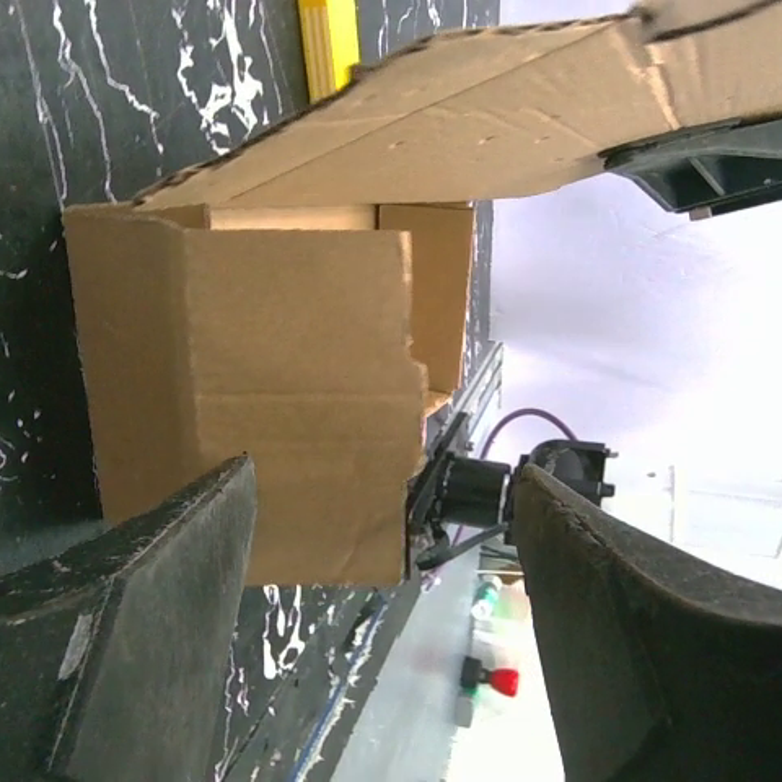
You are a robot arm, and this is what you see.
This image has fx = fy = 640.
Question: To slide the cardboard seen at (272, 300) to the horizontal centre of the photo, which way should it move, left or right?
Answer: right

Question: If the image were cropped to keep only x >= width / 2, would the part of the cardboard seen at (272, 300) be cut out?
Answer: yes

